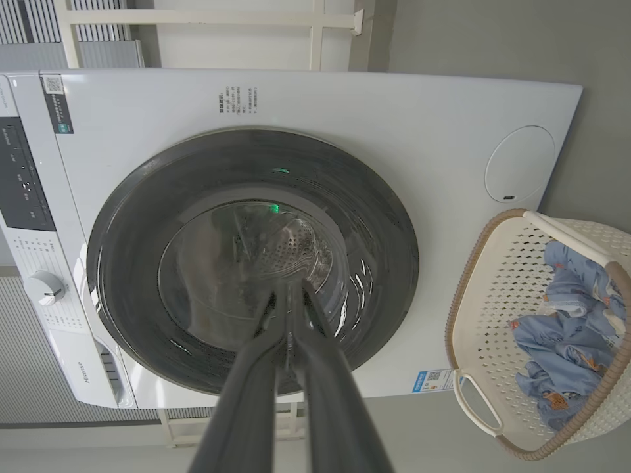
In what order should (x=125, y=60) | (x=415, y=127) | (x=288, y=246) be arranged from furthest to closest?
(x=125, y=60), (x=288, y=246), (x=415, y=127)

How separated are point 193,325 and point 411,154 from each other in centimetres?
42.2

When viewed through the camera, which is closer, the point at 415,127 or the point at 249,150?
the point at 249,150

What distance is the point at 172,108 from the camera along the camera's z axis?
36.2 centimetres

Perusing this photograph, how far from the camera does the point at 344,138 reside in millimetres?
415

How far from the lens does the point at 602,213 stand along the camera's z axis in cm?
44.9

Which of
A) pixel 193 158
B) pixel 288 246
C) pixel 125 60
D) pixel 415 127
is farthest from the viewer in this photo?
pixel 125 60

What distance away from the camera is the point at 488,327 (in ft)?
1.810

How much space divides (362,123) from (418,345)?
0.418 m

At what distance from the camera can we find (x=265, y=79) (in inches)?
14.36

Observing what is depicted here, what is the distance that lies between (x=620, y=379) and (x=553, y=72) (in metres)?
0.435

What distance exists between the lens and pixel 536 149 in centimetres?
47.2

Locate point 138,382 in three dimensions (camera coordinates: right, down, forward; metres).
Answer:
(-0.315, 0.262, 0.549)

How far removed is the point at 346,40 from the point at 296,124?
948mm

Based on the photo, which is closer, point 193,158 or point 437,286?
point 193,158

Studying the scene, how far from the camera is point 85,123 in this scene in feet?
1.148

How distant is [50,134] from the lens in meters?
0.347

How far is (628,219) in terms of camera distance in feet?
1.369

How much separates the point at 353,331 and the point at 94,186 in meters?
0.431

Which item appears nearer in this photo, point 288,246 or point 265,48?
point 288,246

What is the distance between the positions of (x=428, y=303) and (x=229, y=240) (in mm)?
348

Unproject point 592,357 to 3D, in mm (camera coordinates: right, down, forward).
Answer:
(334, 147, 418)

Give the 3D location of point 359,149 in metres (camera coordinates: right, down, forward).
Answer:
(0.056, -0.112, 0.426)
